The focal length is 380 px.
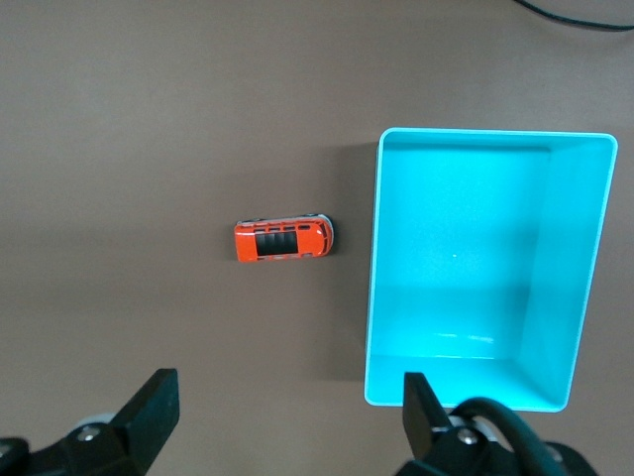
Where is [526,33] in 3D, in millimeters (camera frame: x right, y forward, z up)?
(248, 455, 247)

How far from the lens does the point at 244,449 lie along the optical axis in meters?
0.590

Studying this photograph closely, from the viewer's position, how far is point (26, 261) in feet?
1.755

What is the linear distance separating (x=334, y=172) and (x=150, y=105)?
25.0 centimetres

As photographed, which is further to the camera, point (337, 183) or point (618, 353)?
point (618, 353)

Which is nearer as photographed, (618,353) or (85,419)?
(618,353)

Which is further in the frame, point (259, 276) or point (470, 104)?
point (259, 276)

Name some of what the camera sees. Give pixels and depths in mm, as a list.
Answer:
- bus (284, 239): 464 mm
- box (485, 238): 506 mm

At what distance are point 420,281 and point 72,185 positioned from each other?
1.595ft

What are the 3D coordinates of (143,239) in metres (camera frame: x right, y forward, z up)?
(-0.241, 0.523, 0.000)

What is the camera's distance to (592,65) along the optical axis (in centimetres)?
46.0

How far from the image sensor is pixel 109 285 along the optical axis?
0.539m

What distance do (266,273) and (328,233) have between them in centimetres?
11.2

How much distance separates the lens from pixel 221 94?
1.575 feet

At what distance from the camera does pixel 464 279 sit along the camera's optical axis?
519mm

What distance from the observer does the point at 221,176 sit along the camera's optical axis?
50.2cm

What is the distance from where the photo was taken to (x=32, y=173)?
50.8cm

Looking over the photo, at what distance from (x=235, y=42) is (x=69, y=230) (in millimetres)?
337
